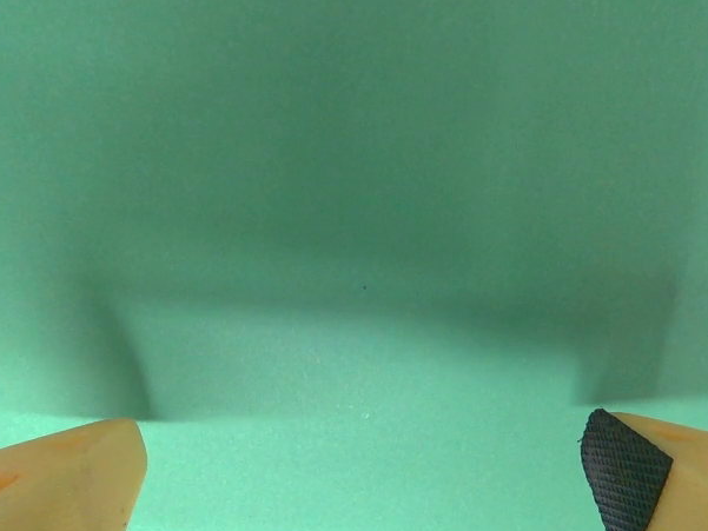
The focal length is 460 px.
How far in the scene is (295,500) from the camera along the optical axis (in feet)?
0.368

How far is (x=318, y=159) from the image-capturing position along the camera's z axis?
0.268 ft

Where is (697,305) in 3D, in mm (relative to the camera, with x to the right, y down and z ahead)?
(71, 8, 93)

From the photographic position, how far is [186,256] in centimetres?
8.8

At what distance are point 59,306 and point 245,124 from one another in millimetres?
53

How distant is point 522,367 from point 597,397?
0.066 ft

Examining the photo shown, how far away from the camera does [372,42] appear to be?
0.075 meters

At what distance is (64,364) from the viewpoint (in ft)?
0.319

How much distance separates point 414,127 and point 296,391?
0.060 metres

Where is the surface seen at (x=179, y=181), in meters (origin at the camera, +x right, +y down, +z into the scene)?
(-0.031, -0.015, 0.083)

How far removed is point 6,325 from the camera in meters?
0.094

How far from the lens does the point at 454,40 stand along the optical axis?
74 mm

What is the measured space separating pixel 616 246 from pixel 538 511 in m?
0.071

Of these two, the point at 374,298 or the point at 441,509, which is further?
the point at 441,509

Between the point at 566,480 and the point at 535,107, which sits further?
the point at 566,480

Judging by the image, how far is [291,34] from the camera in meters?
0.074

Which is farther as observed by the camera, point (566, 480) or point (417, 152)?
point (566, 480)

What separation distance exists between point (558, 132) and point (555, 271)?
0.027 metres

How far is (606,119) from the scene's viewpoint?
0.260 feet

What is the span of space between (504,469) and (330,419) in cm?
4.4

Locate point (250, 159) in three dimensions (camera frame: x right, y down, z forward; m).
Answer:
(-0.018, -0.019, 0.082)
